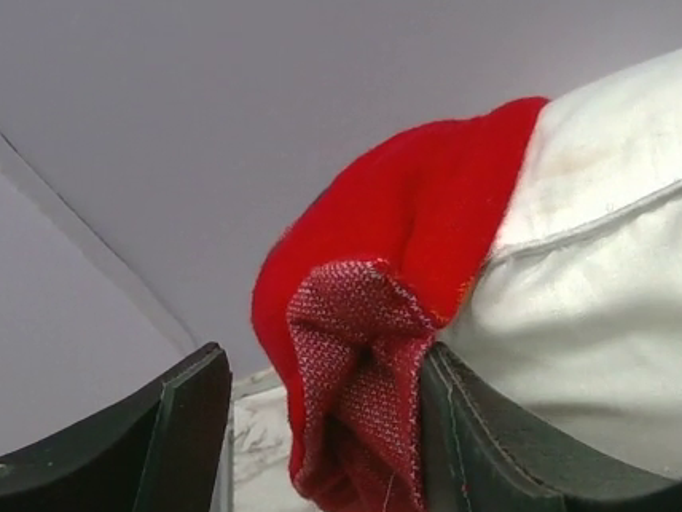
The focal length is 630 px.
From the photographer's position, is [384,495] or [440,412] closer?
[440,412]

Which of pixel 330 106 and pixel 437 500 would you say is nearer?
pixel 437 500

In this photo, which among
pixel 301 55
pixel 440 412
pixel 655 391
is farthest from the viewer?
pixel 301 55

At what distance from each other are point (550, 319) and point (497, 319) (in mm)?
12

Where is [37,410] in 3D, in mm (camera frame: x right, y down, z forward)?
(-262, 133, 534)

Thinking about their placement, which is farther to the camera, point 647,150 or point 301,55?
point 301,55

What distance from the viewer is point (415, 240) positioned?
0.478 feet

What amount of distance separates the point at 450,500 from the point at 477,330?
0.060 meters

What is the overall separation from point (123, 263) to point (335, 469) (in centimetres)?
63.8

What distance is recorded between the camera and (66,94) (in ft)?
1.955

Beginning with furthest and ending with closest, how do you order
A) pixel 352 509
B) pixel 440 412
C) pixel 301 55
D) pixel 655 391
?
pixel 301 55 > pixel 352 509 > pixel 655 391 > pixel 440 412

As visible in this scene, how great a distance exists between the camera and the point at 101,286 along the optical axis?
0.704 meters

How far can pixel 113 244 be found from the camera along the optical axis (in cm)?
72.3

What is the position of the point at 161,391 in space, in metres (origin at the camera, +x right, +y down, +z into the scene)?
(-0.031, 0.023, 0.107)

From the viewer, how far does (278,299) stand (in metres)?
0.143

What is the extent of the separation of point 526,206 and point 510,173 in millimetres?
13

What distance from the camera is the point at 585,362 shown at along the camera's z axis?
147 mm

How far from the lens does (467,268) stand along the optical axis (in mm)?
142

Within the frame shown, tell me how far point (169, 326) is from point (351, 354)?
0.710 meters

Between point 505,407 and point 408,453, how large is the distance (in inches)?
1.58

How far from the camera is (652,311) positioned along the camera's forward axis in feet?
0.468

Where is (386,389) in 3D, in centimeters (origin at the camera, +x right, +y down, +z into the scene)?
(1.0, 3.0, 13.8)

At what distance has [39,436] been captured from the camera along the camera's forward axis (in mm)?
525
